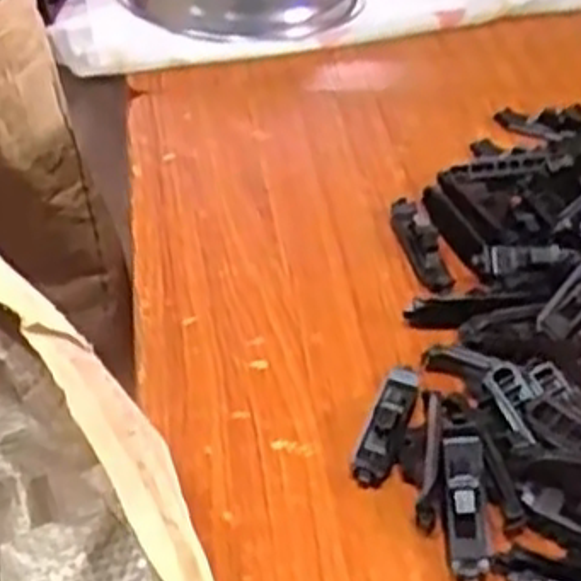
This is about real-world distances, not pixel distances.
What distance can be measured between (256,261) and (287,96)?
0.651 ft

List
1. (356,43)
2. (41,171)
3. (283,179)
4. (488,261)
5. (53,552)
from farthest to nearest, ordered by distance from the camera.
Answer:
(356,43), (41,171), (283,179), (488,261), (53,552)

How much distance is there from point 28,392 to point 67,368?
33 millimetres

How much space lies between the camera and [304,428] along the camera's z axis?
51.2 cm

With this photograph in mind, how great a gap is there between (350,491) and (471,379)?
9.9 centimetres

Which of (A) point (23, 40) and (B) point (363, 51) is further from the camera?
(B) point (363, 51)

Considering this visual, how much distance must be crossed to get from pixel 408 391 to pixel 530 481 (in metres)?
0.080

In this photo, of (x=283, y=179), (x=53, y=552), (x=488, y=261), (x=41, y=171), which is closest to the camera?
(x=53, y=552)

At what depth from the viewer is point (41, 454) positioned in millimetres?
432

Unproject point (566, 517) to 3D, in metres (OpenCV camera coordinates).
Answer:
(0.122, 0.101, 0.469)

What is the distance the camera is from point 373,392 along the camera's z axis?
527mm

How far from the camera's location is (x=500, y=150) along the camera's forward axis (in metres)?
0.705

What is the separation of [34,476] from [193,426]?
0.099m

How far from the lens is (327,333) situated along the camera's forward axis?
0.558 metres

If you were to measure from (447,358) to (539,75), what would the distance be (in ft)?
1.033

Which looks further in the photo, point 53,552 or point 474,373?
point 474,373

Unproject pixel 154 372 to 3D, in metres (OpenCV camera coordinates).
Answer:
(-0.070, 0.042, 0.534)

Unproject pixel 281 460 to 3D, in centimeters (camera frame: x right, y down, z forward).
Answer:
(-0.4, 8.2, 50.1)

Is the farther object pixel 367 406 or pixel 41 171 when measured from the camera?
pixel 41 171

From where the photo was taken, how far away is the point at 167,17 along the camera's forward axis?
837 millimetres

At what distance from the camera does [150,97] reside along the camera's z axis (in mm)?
724

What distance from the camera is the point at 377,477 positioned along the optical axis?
489 millimetres

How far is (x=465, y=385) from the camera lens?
54.3cm
